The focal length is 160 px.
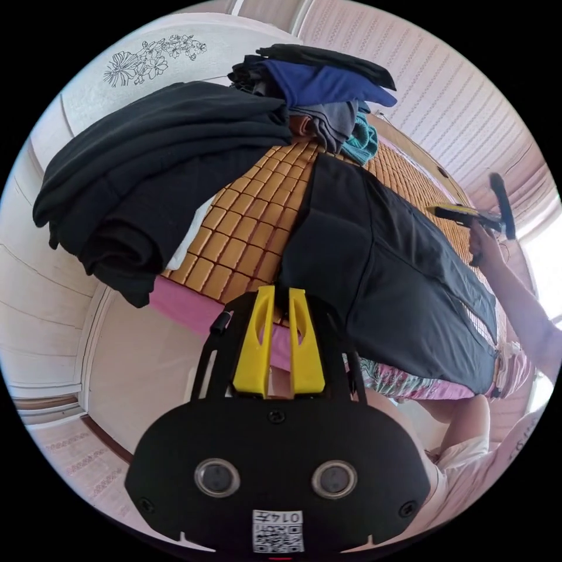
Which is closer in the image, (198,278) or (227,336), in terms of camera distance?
(227,336)

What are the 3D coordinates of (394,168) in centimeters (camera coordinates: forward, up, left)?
(40.6, 41.3, -38.7)

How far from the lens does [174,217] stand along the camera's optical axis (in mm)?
81

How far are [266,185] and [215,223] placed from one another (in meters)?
0.111

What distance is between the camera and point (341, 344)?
0.078 meters

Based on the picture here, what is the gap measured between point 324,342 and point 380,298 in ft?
0.595

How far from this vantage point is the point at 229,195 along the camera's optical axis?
0.229 meters

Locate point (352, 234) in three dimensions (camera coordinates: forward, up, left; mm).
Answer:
(233, 80, -104)

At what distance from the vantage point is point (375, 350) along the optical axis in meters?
0.192

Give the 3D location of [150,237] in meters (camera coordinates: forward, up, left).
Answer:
(0.066, 0.025, 0.069)

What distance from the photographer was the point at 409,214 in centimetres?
29.6

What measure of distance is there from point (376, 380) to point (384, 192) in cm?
35.7

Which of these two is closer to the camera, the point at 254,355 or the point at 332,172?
the point at 254,355

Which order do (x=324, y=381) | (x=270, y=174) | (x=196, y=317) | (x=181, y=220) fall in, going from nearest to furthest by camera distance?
1. (x=324, y=381)
2. (x=181, y=220)
3. (x=196, y=317)
4. (x=270, y=174)

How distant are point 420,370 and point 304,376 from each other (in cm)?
28.7

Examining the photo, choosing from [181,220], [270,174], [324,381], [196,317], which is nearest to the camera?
[324,381]

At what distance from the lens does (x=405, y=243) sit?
0.855ft

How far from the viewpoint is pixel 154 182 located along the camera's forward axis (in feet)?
0.230

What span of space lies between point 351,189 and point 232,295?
0.281m

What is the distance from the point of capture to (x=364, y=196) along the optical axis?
266 mm

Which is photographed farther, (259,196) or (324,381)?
(259,196)

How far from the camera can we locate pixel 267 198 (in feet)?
0.792

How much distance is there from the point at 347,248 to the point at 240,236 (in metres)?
0.152
